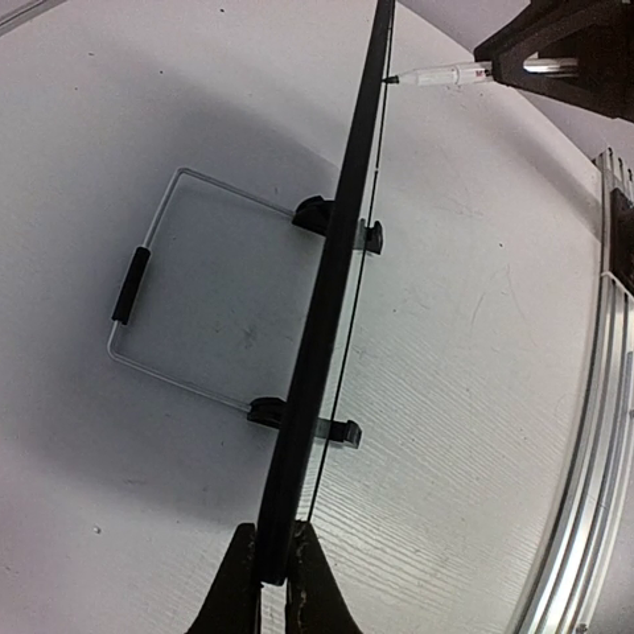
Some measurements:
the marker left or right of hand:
right
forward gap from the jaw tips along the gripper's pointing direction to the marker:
14.1 cm
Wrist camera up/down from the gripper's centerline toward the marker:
up
